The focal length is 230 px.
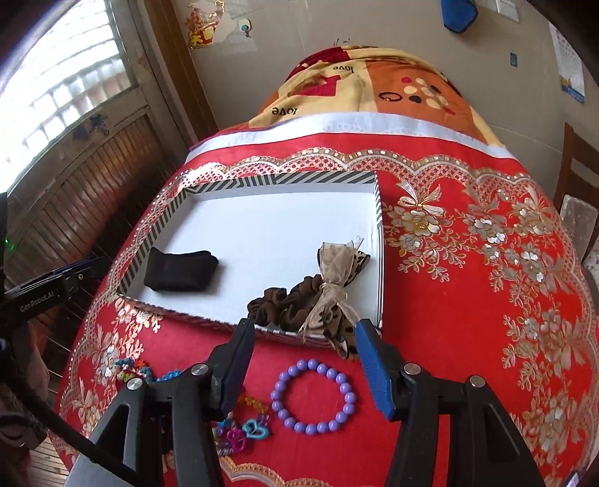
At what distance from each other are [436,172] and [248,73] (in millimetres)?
634

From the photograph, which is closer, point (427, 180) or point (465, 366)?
point (465, 366)

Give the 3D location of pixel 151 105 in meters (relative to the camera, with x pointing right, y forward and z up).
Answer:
(-0.441, 0.445, 0.469)

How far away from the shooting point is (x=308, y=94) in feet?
1.232

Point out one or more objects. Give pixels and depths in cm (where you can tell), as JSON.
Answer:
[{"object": "bead bracelet", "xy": [313, 396]}, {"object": "tray", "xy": [379, 240]}, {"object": "scrunchie", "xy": [288, 305], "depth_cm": 20.2}, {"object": "tablecloth", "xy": [468, 300], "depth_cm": 18.8}, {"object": "folded band", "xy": [180, 271]}]

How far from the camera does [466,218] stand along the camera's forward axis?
24.9cm

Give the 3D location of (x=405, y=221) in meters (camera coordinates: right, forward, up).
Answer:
(0.130, 0.266, 0.056)

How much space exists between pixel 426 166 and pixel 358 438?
0.355 meters

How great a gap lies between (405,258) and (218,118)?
0.804 meters

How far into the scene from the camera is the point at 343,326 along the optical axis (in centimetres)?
15.2

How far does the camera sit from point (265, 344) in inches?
8.08

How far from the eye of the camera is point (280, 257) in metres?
0.264

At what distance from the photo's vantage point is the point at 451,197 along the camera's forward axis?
0.272 metres

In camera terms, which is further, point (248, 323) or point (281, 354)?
point (281, 354)

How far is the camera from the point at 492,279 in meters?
0.193

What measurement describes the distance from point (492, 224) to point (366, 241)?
0.193m

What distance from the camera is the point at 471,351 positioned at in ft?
0.520

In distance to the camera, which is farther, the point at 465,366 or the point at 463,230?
the point at 463,230
